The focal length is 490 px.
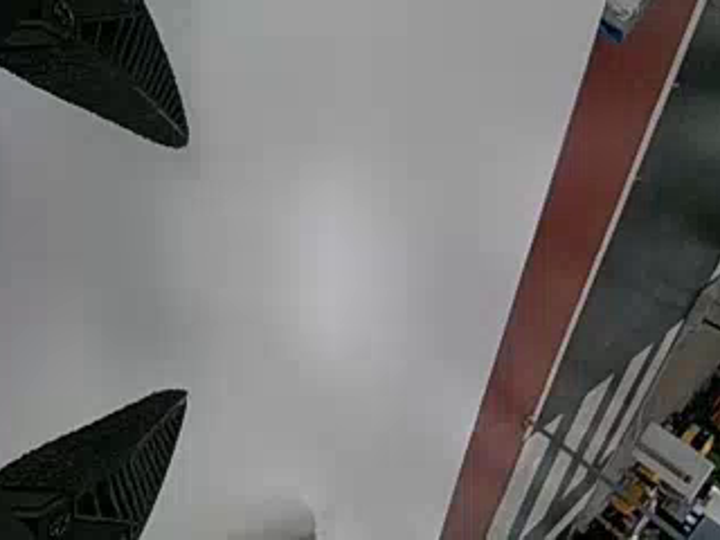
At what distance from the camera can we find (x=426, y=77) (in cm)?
31.6

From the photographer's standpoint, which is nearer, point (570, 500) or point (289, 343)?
point (289, 343)

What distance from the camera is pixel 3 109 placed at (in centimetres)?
19.2

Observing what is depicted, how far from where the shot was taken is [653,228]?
11.094 feet

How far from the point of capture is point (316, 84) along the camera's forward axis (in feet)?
0.89

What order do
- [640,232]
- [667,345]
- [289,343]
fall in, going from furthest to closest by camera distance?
[667,345] → [640,232] → [289,343]

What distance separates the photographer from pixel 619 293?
3554 millimetres

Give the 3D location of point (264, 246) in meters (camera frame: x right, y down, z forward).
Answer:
(-0.058, -0.014, 0.299)

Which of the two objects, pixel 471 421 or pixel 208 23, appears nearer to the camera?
pixel 208 23

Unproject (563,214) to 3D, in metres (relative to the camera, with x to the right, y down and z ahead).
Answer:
(1.044, -0.282, 2.448)

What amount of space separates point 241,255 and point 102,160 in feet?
0.30

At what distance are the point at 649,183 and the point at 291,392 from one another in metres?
3.22

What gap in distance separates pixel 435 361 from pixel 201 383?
0.26m

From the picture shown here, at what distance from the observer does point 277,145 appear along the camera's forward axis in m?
0.27

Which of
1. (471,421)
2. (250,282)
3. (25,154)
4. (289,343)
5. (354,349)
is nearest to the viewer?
(25,154)

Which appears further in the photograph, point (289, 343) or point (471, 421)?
point (471, 421)

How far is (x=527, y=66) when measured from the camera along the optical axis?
0.38 m

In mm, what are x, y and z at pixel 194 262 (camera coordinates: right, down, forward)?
(-91, -4, 274)

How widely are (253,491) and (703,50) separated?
3276mm

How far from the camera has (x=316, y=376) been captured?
38.9cm

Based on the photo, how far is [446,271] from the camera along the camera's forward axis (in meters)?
0.43

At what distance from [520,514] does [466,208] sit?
5.10 metres

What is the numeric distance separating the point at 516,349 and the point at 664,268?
82.52 inches
